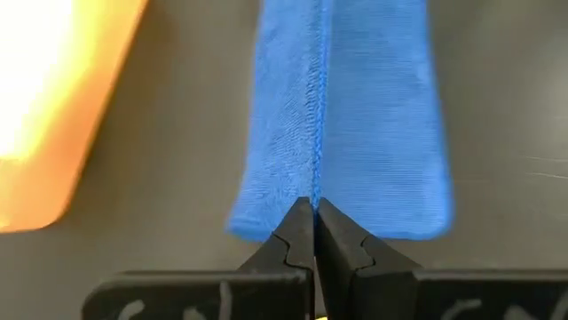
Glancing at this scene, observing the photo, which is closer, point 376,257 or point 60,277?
point 376,257

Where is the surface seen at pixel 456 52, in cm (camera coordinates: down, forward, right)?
(-9.7, 25.0, 15.0)

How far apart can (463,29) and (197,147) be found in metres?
0.256

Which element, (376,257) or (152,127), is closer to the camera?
(376,257)

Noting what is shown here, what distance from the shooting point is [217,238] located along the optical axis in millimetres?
210

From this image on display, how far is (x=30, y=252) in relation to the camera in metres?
0.207

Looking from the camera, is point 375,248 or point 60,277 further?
point 60,277

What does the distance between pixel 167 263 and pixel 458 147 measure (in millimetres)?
239

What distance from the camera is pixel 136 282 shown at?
0.116 feet

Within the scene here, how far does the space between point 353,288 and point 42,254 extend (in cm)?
24.4

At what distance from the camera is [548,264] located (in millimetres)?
203

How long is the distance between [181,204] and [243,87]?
0.352ft

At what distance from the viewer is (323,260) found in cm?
8.6

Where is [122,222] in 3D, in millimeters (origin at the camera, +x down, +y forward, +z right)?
(45, 212, -122)

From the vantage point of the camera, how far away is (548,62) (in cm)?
24.7

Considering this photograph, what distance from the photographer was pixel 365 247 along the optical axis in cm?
6.7

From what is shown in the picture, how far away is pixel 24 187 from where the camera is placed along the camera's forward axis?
0.180 meters
